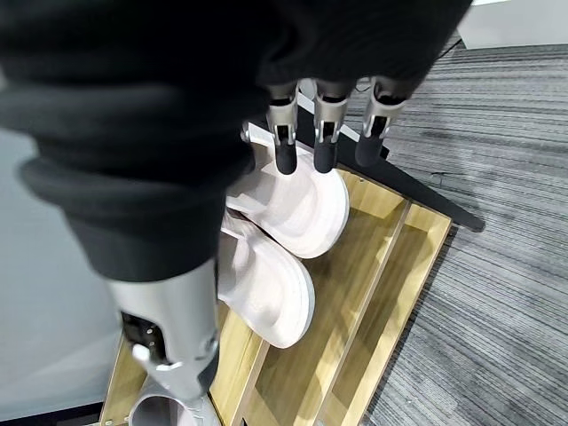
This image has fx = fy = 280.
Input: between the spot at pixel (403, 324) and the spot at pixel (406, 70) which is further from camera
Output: spot at pixel (403, 324)
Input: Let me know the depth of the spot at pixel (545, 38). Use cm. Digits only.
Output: 50.8
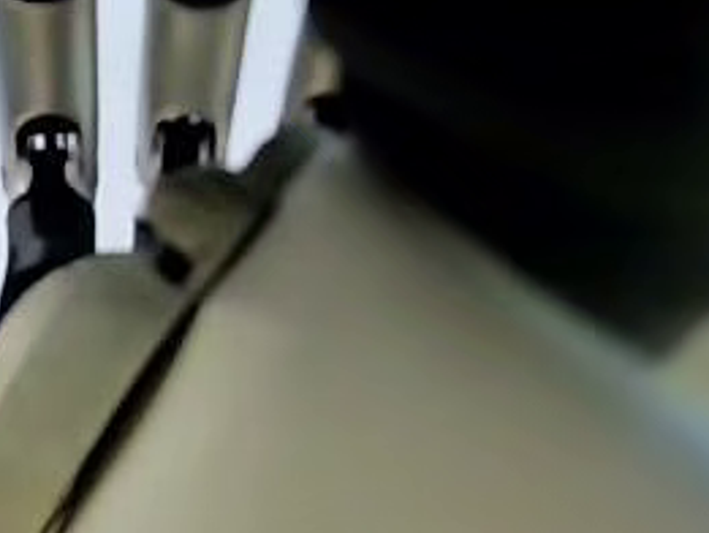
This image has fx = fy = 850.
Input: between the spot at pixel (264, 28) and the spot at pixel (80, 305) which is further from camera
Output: spot at pixel (264, 28)
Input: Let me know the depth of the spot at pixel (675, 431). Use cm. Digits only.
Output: 9.0
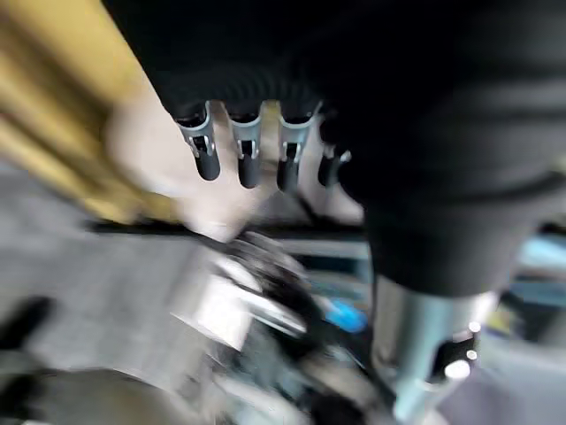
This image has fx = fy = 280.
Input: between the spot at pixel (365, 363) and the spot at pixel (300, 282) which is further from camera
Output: spot at pixel (300, 282)
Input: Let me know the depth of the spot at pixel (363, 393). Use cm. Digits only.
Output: 22.2
